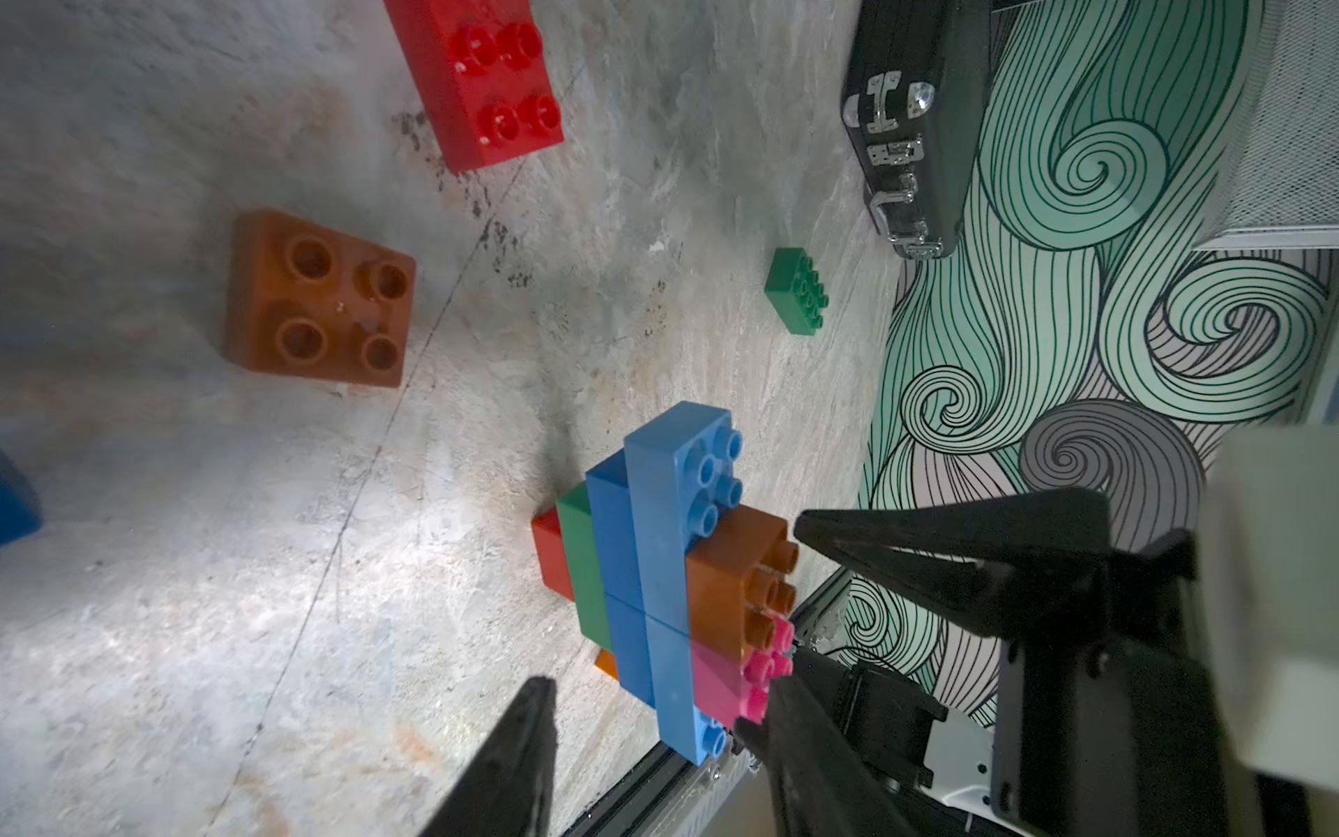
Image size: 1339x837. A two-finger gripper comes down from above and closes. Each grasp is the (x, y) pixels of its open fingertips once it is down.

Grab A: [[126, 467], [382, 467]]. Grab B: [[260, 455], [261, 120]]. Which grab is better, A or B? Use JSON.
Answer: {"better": "B", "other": "misses"}

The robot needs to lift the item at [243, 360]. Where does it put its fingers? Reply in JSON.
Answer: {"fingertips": [[156, 271], [424, 331]]}

